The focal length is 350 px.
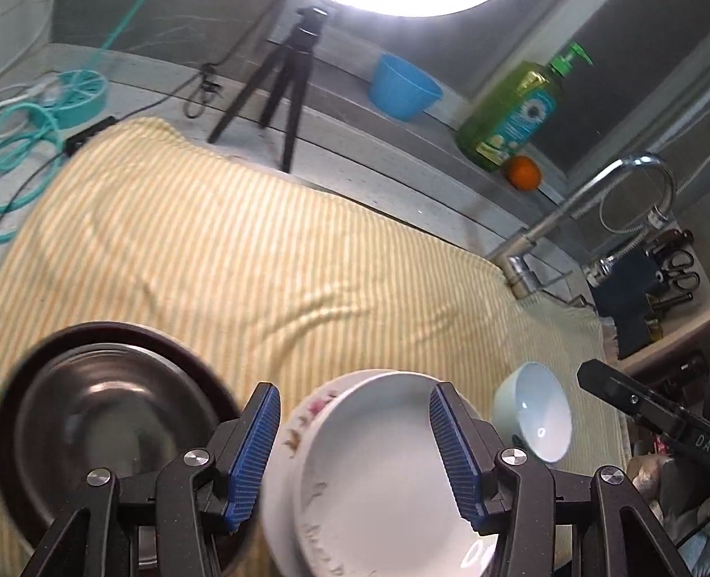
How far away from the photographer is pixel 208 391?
0.151 metres

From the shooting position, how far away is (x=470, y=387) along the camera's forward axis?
336 millimetres

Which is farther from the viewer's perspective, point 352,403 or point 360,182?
point 360,182

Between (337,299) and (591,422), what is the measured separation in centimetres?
45.7

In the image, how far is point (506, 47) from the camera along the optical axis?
18.07 inches

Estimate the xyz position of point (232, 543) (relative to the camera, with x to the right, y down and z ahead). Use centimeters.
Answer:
(-5.8, 11.9, 12.2)

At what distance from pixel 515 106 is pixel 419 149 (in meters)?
0.170

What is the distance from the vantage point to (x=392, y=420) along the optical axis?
0.816ft

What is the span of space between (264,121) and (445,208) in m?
0.328

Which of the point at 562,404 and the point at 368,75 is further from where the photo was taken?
the point at 368,75

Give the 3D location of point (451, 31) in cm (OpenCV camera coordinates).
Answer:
(15.9, -43.0, 44.5)

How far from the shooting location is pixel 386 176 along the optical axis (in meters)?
0.529

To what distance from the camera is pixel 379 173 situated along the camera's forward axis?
0.523m

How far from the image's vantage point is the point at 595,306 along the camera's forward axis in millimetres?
642

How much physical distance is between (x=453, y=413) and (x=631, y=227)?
0.777 meters

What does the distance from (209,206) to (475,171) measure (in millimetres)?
426

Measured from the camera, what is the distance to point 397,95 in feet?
1.424

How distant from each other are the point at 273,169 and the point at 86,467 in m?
0.382

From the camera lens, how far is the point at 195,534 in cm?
4.9

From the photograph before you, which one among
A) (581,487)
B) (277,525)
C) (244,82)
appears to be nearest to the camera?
(581,487)

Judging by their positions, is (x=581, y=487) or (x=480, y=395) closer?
(x=581, y=487)

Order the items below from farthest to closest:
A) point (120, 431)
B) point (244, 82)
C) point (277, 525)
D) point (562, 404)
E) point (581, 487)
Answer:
1. point (244, 82)
2. point (562, 404)
3. point (277, 525)
4. point (120, 431)
5. point (581, 487)

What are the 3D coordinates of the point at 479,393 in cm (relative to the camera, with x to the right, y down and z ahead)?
(13.3, 11.1, 33.9)
